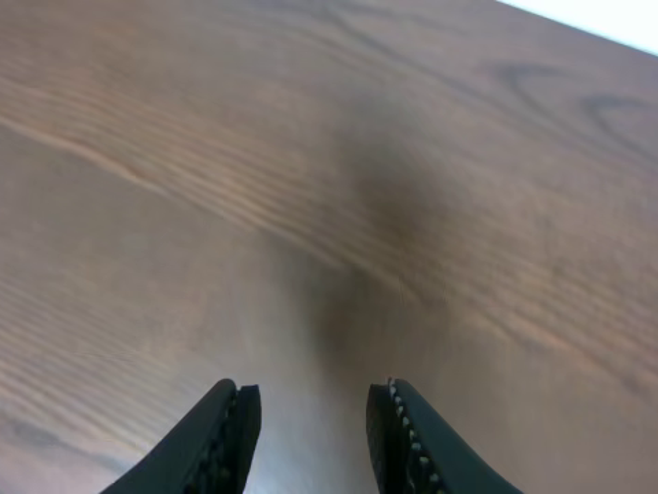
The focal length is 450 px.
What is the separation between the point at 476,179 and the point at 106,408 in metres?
0.342

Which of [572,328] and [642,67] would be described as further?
[642,67]

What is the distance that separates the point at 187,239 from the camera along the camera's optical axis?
0.349m

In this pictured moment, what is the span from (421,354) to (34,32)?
45.6 centimetres

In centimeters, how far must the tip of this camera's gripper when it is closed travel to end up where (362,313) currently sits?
24.7

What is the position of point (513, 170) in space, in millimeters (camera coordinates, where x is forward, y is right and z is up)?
(400, 163, 68)

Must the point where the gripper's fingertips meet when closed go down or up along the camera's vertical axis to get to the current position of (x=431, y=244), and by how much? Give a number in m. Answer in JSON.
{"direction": "up", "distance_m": 0.035}

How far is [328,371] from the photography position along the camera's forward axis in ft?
1.057

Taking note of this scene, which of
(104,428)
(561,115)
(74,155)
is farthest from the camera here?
(561,115)

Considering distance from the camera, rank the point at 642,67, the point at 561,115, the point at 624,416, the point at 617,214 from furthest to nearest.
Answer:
the point at 642,67, the point at 561,115, the point at 617,214, the point at 624,416

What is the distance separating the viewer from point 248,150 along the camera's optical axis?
38.4 centimetres

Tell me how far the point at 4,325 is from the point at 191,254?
0.141 metres

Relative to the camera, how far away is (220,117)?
39.3 cm

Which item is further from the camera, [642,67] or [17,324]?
[642,67]

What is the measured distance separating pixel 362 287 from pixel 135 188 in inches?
7.96

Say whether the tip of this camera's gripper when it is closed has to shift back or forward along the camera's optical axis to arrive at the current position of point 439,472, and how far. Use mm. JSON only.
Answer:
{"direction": "back", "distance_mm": 34}

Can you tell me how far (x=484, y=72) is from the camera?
1.441 feet

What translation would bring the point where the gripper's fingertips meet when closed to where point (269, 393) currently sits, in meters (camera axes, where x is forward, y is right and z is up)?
(0.218, -0.038, -0.069)

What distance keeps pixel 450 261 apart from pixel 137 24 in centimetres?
37.0

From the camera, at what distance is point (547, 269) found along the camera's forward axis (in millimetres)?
368

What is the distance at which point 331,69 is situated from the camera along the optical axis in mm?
425

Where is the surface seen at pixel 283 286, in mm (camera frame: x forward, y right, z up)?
(342, -36, -30)

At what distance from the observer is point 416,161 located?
39.5cm

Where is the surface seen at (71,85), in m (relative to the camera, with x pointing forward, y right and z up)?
(0.392, -0.232, 0.146)

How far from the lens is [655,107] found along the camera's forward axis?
17.37 inches

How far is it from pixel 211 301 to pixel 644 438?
1.085ft

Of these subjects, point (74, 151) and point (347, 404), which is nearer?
point (347, 404)
